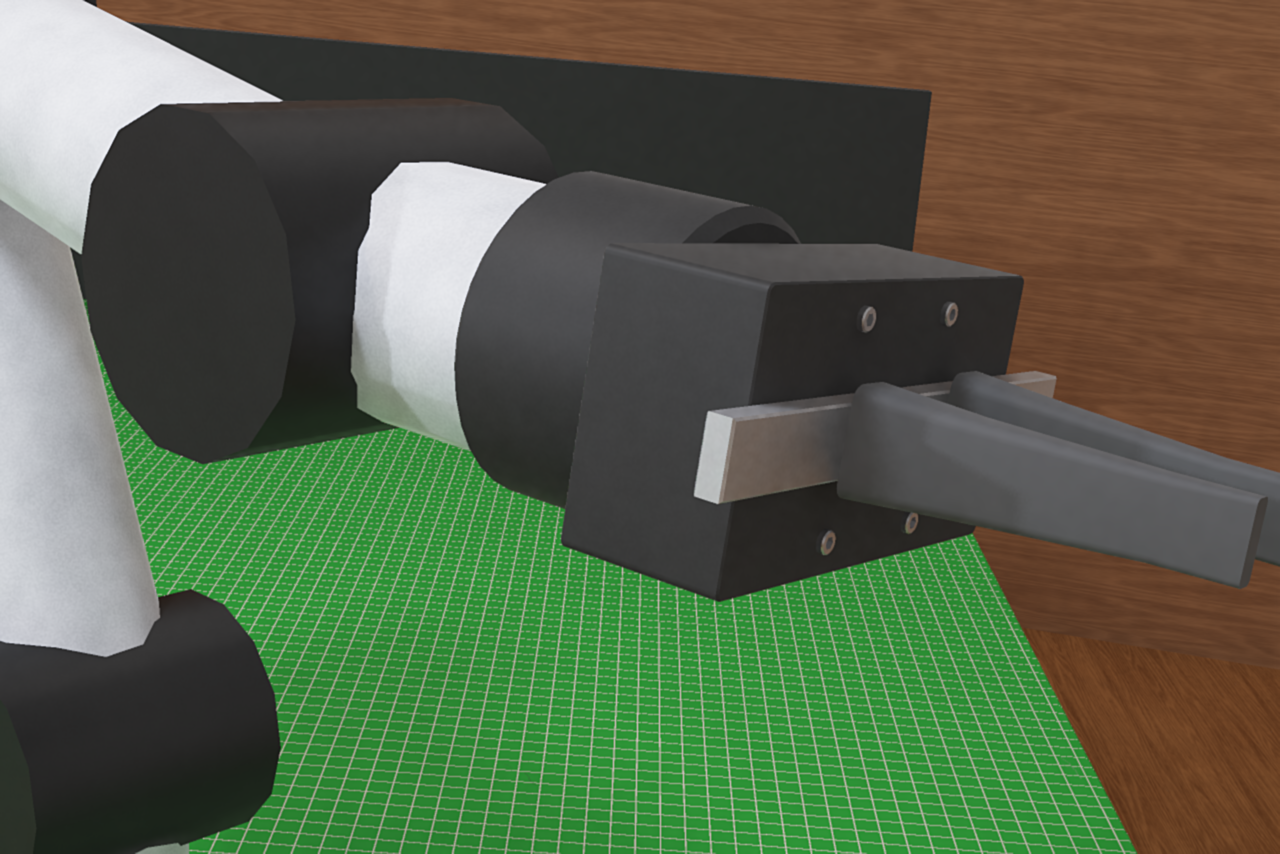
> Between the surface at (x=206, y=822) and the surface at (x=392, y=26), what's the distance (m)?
around 2.69 meters
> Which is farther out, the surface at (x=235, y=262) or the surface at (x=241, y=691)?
the surface at (x=241, y=691)
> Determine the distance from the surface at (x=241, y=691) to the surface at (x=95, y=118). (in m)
around 0.20 meters
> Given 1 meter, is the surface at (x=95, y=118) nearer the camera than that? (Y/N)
Y
